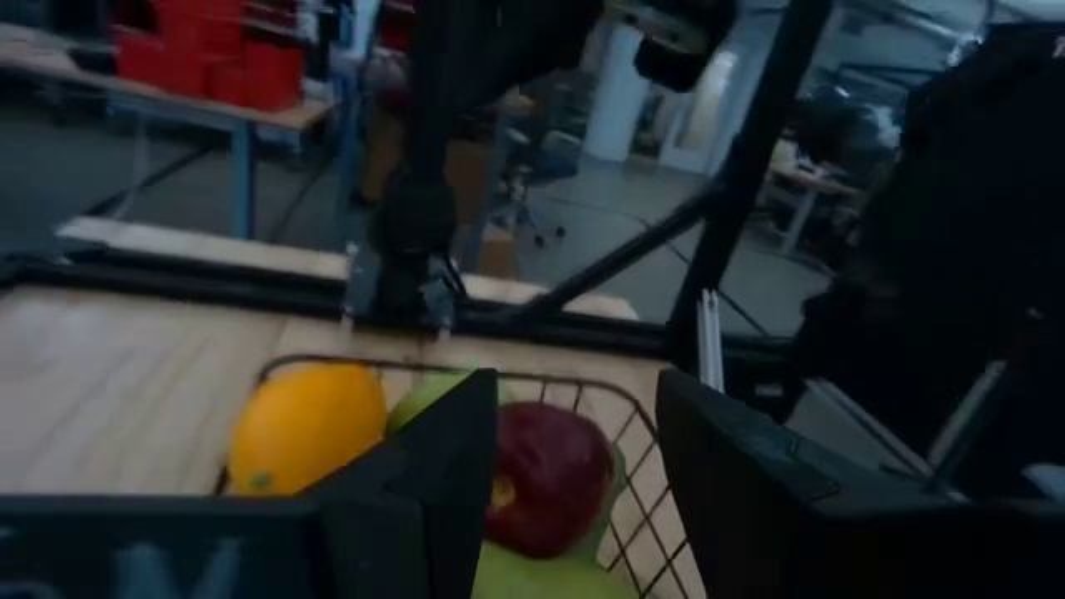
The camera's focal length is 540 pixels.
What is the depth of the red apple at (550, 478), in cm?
21.6
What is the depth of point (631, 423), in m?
0.567
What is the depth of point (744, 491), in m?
0.072
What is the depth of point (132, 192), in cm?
270.7
